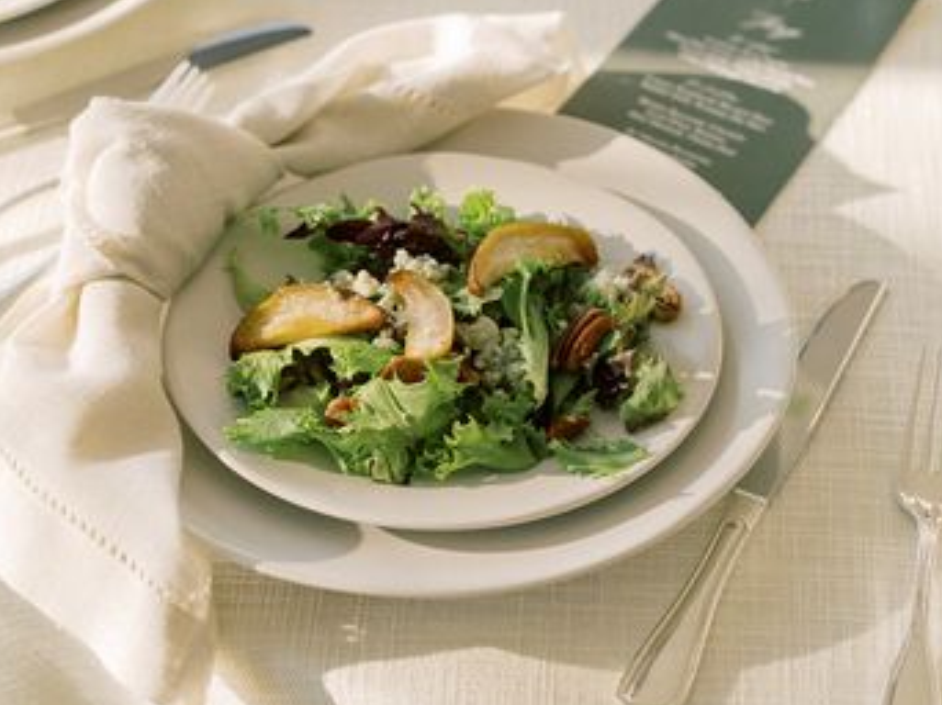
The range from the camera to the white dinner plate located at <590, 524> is 124.2 cm.
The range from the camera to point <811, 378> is 133.9 cm.
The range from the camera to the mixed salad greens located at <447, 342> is 126.4 cm.
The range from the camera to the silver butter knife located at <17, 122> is 151.8 cm.
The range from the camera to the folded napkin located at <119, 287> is 132.2 cm.
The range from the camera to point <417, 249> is 132.8 cm.
